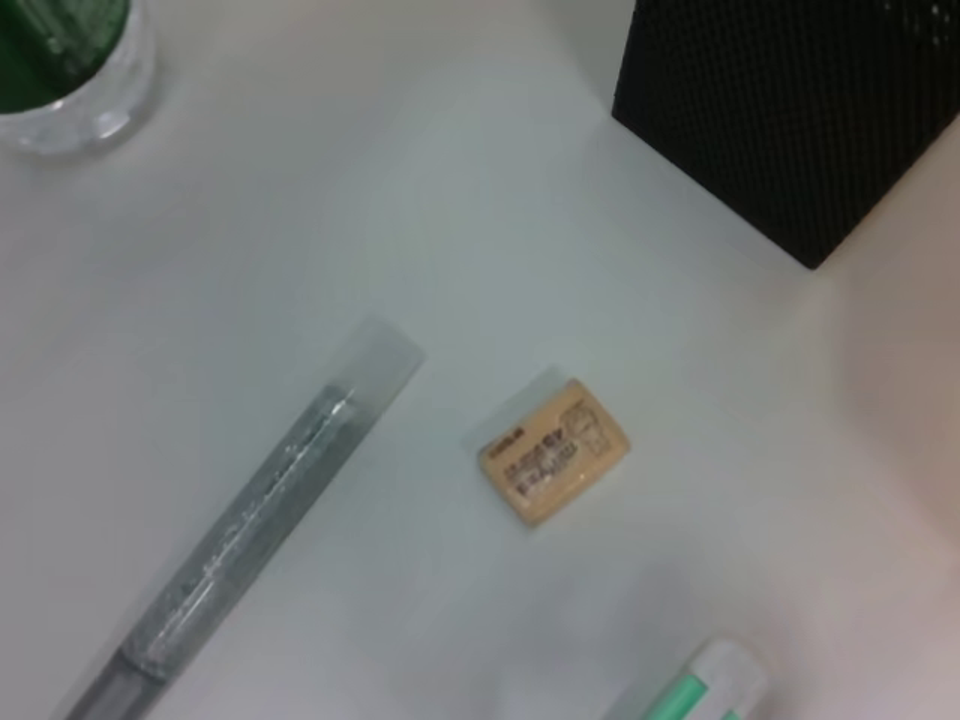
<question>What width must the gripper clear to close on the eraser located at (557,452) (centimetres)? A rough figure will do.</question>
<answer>2cm</answer>
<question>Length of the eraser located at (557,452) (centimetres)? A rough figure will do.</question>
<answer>3cm</answer>
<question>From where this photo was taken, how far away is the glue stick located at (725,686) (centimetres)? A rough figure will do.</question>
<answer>21cm</answer>
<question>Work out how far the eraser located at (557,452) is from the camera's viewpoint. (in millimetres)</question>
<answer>218mm</answer>
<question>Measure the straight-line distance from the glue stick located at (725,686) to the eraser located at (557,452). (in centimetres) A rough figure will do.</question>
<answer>6cm</answer>
